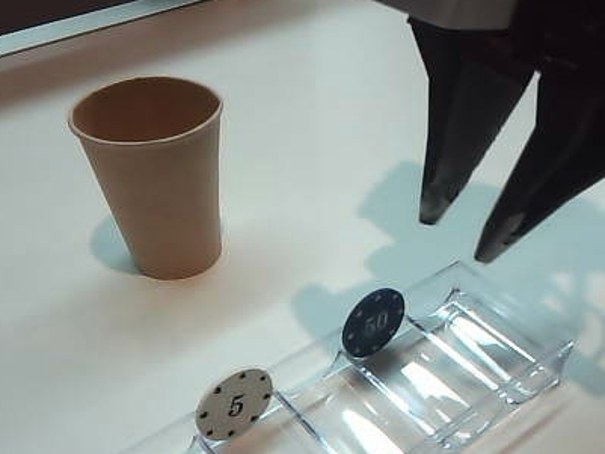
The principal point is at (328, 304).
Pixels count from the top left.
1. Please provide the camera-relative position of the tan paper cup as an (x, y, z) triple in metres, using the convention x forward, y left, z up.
(0.343, 0.079, 0.061)
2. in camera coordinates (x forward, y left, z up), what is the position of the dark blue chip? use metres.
(0.330, -0.022, -0.008)
